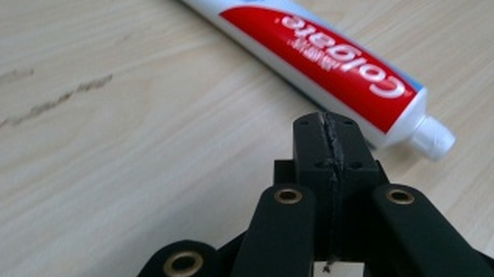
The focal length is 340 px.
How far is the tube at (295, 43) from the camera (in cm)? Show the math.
Physical span: about 3.6 cm
Edge pixels: (275, 71), (315, 17)
Span in the image = sqrt((315 - 275)^2 + (71 - 17)^2) = 67 px
Depth = focal length * physical span / span in the image = 340 * 3.6 / 67 = 18.3 cm
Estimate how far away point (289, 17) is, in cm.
18.2
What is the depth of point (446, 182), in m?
0.177
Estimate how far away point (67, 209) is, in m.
0.137
